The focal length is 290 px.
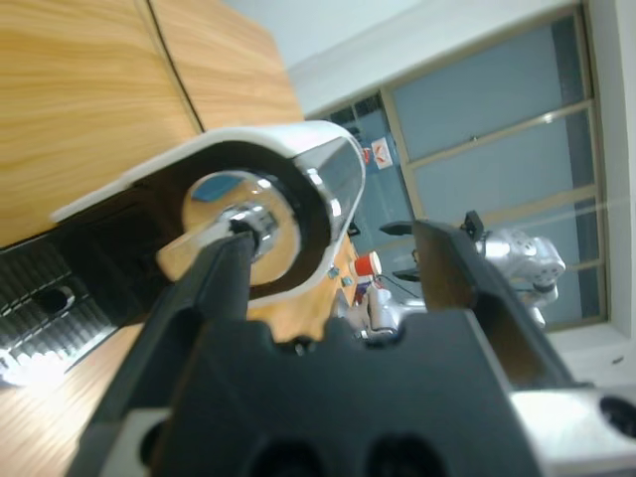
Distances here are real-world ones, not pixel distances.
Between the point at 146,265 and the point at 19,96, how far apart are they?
0.17 meters

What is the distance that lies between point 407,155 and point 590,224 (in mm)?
1415

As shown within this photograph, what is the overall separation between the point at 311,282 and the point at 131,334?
0.604 ft

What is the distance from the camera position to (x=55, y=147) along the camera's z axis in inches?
9.16

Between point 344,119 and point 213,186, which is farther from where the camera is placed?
point 344,119

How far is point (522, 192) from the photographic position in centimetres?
213.2

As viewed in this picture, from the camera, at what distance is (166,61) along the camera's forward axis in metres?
0.39

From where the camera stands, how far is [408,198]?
2.30 m

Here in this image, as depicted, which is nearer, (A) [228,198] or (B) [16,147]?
(A) [228,198]

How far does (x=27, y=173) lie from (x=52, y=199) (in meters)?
0.02

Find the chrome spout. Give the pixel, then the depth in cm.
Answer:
[249, 213], 14.6 cm

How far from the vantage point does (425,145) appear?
7.021 feet

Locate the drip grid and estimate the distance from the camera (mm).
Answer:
(40, 292), 184 mm

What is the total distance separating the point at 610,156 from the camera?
183.8cm

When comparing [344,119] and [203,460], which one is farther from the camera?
[344,119]

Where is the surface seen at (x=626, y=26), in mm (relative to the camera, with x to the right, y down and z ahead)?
(1575, -1207, 1414)

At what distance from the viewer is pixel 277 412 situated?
4.5cm

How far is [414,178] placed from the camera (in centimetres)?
224.3

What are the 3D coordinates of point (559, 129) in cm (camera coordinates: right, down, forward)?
(155.6, -84.7, 192.7)
